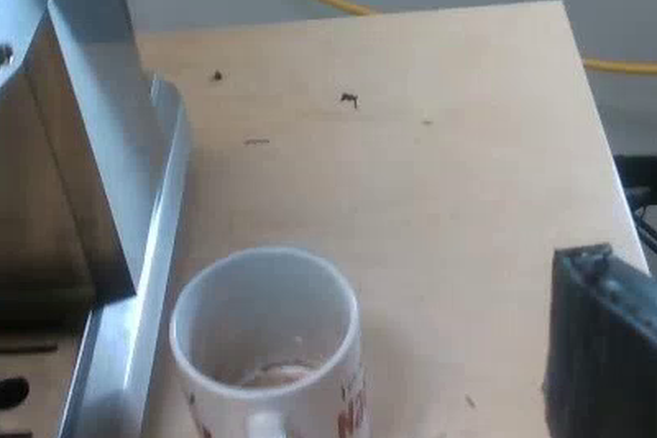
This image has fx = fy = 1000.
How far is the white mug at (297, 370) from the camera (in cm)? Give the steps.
Actual size ≈ 7.6 cm
Endpoints: (182, 382), (361, 364)
Apparent size = √((361 - 182)² + (382 - 364)²) = 180 px
Depth = focal length × actual size / apparent size = 1000 × 7.6 / 180 = 42.2 cm
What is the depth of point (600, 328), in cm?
9.7
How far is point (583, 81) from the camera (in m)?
0.663
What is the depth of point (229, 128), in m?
0.674
